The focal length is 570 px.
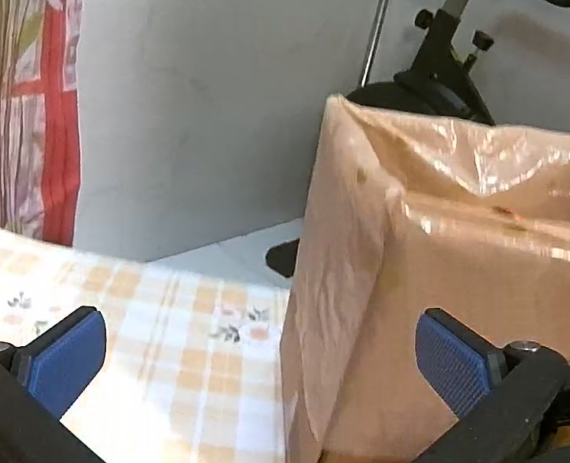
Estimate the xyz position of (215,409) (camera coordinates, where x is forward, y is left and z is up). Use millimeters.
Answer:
(399, 49, -130)

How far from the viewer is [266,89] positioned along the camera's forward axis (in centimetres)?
147.7

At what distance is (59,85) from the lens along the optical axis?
732 mm

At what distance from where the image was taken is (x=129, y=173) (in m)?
1.28

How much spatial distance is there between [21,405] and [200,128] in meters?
1.34

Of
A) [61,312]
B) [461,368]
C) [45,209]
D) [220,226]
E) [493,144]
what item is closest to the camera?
[461,368]

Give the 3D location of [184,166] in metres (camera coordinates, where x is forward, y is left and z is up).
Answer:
(1.395, 0.249, 0.159)

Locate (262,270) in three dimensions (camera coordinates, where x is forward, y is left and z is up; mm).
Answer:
(1559, 61, -105)

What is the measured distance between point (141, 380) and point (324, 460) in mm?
190

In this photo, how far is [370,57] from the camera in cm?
172.7

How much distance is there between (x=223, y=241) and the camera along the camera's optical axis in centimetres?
163.0

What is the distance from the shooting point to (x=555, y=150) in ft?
1.32

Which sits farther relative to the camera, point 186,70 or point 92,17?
point 186,70

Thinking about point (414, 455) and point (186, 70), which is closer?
point (414, 455)

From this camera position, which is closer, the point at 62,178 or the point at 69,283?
the point at 69,283

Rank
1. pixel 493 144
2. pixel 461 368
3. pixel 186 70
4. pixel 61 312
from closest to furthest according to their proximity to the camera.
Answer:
1. pixel 461 368
2. pixel 493 144
3. pixel 61 312
4. pixel 186 70

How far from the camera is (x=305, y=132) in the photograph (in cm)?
166.1

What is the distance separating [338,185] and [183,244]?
1.26 meters

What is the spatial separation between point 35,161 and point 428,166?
0.55 metres

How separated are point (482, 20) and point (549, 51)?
0.23 metres

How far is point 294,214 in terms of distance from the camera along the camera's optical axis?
5.889 feet

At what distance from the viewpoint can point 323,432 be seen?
263mm

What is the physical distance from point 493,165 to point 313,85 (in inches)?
49.82
